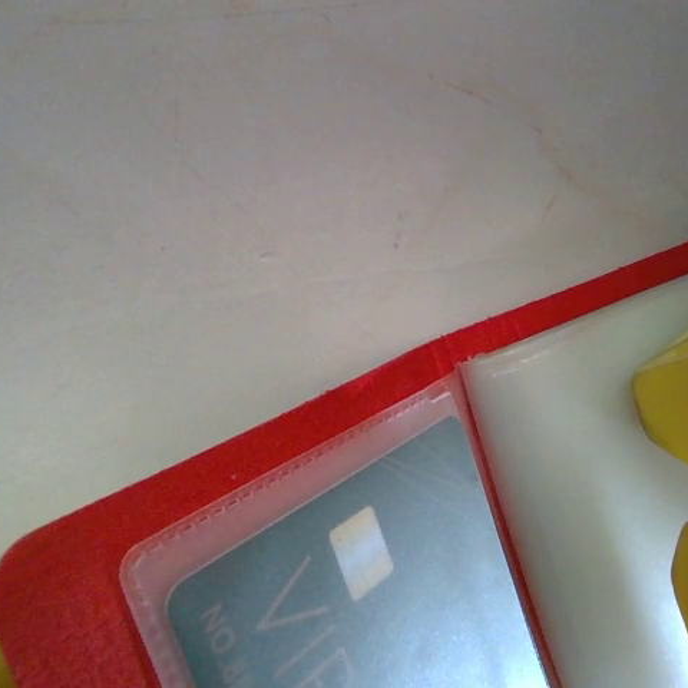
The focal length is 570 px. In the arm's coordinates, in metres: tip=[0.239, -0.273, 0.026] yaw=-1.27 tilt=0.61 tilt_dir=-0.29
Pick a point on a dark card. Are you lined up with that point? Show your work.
Dark card: at (316, 601)
Where the gripper would land if it went straight down: (425, 552)
Gap right in the picture ≈ -0.021 m
Gap up in the picture ≈ -0.001 m
Picture right, in the arm's axes = (cos(yaw), sin(yaw)) = (cos(-1.27), sin(-1.27)) = (0.296, -0.955)
Picture up, in the arm's axes = (-sin(yaw), cos(yaw)) = (0.955, 0.296)
Move = gap right · picture right + gap up · picture up = -0.021 · (0.296, -0.955) + (-0.001) · (0.955, 0.296) = (-0.007, 0.020) m
Target = tip + move = (0.239, -0.273) + (-0.007, 0.020) = (0.232, -0.253) m
Length of the move = √((-0.007)² + 0.020²) = 0.021 m
Lined up (within 0.02 m)? 0.021 ≥ 0.02, so no
